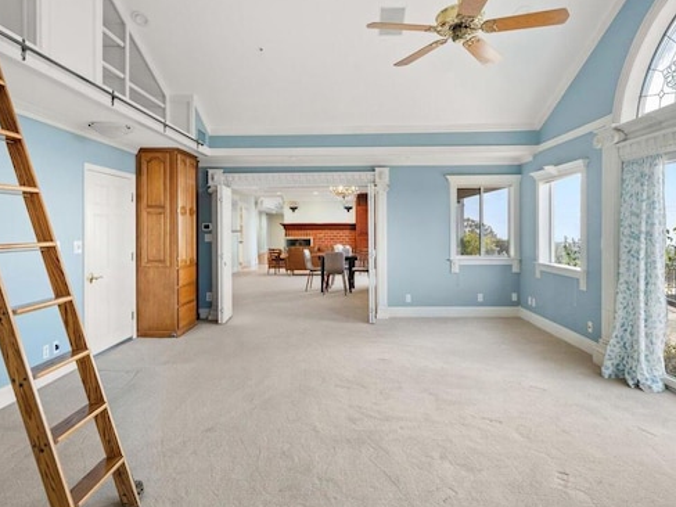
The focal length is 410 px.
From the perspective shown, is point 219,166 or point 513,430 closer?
point 513,430

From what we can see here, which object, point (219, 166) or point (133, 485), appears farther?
point (219, 166)

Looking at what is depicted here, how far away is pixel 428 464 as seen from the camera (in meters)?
2.42

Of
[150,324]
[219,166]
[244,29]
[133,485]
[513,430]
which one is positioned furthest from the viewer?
[219,166]

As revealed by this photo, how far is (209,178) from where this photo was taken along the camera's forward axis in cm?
622

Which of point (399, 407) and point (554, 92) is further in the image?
point (554, 92)

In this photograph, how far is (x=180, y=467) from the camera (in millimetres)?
2419

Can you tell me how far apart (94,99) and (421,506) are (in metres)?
3.59

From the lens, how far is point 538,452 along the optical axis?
2.54m

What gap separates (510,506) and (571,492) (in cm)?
38

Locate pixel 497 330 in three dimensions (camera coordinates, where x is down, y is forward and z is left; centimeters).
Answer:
(101, 543, -213)

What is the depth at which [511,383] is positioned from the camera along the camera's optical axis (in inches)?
144

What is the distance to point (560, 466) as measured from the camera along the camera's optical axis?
7.85 ft

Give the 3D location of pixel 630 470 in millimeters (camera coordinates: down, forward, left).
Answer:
(1232, 2345, -1671)

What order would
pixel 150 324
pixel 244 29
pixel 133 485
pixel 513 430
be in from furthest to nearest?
pixel 150 324 > pixel 244 29 > pixel 513 430 > pixel 133 485

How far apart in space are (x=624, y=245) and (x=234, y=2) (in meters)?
4.41

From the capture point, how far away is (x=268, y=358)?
14.6ft

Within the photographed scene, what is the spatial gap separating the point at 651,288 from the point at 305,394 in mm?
3045

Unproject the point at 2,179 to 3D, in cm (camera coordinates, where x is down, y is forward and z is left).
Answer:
(-58, 322, 262)

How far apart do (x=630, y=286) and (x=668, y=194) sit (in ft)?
2.77

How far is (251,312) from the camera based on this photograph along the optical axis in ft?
22.3

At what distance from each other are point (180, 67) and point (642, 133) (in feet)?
16.2

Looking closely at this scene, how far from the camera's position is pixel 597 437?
272cm
